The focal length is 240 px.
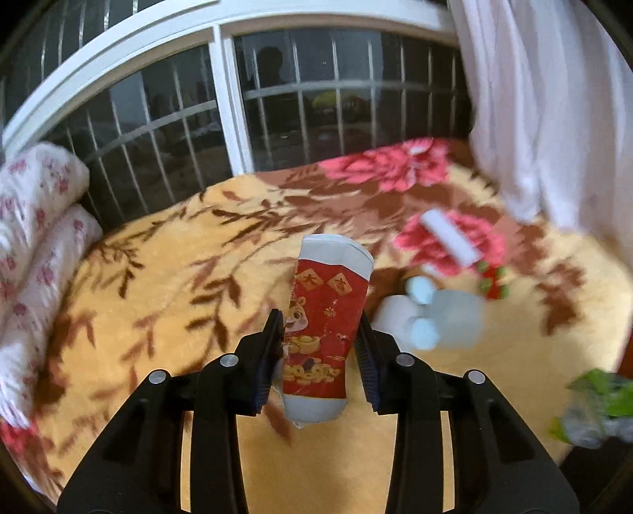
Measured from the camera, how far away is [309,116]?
0.608 m

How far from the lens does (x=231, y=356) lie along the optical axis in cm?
7.9

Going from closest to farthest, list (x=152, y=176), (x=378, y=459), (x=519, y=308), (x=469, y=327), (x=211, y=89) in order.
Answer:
(x=378, y=459)
(x=469, y=327)
(x=519, y=308)
(x=211, y=89)
(x=152, y=176)

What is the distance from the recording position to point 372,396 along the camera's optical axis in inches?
2.84

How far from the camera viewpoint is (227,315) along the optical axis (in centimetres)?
27.2

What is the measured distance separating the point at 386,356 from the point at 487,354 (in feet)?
0.650

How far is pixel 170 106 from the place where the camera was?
481mm

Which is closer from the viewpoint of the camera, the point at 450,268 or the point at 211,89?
the point at 450,268

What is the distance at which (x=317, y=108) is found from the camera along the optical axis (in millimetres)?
597

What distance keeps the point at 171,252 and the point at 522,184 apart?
695mm

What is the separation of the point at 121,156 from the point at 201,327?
2.115 ft

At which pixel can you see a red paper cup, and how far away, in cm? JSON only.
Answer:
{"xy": [326, 328], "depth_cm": 8.4}

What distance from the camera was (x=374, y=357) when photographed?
0.081 meters

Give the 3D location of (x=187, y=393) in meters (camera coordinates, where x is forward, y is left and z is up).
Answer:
(0.064, 0.044, -0.046)

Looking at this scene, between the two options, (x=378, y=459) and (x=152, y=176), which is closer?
(x=378, y=459)

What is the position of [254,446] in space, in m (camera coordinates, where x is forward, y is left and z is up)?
(0.150, 0.052, -0.155)

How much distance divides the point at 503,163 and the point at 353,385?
52.5 centimetres

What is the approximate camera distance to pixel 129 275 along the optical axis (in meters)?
0.336
